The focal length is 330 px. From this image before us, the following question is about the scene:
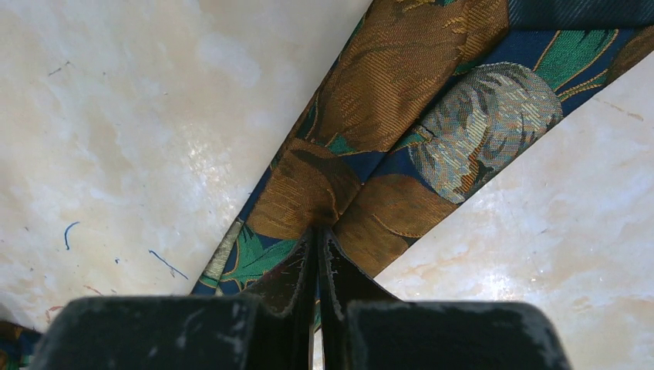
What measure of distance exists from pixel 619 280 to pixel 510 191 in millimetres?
68

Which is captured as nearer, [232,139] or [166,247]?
[232,139]

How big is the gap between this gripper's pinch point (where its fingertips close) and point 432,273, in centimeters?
5.7

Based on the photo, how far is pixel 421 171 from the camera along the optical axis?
12.7 centimetres

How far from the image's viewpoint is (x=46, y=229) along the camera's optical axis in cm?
17.2

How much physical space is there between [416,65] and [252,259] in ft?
0.36

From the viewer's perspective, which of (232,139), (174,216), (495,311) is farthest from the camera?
(174,216)

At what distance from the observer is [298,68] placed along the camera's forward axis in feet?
0.41

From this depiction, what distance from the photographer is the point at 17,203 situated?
16.7 cm

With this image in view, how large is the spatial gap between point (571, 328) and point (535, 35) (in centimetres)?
13.8

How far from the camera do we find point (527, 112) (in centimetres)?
11.5

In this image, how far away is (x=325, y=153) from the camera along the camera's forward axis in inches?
5.13

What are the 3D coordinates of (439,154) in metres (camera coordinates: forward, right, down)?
(0.124, 0.042, -0.012)

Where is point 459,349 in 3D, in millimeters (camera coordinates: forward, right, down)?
(31, 12, 15)

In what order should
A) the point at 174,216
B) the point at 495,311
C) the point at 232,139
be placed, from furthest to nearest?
1. the point at 174,216
2. the point at 232,139
3. the point at 495,311

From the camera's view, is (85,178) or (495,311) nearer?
(495,311)

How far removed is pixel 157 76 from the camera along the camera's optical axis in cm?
13.2

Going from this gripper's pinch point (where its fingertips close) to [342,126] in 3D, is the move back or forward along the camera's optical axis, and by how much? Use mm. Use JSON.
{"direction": "back", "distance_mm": 24}

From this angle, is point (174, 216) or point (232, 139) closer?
point (232, 139)

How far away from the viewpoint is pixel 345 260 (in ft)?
0.34

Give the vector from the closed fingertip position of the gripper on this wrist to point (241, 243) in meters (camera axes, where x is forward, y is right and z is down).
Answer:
(0.008, -0.036, 0.006)

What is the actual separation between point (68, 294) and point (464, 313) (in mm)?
233

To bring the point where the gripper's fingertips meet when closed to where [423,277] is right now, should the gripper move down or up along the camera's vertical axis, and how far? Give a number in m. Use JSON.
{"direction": "down", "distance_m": 0.022}

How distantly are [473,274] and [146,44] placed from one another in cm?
16.8

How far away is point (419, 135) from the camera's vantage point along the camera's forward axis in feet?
0.40

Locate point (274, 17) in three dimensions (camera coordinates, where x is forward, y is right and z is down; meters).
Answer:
(0.118, -0.019, -0.060)

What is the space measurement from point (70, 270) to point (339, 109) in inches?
6.91
